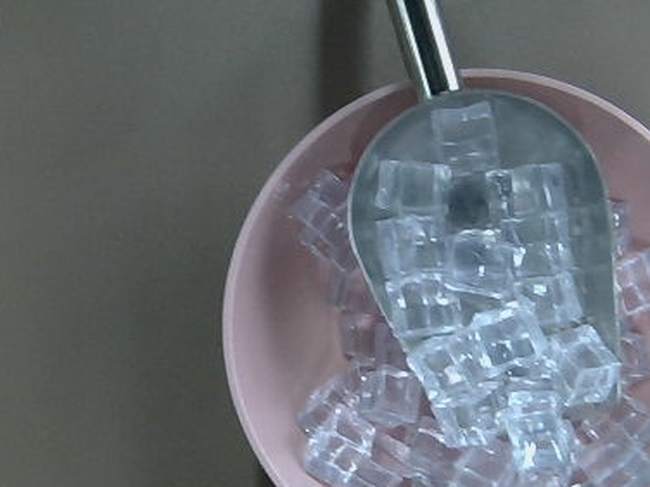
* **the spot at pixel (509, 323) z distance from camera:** 31 centimeters
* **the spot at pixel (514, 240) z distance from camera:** 31 centimeters
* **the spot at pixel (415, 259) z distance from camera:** 32 centimeters
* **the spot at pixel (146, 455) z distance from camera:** 40 centimeters
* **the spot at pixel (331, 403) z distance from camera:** 34 centimeters
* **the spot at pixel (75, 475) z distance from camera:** 40 centimeters
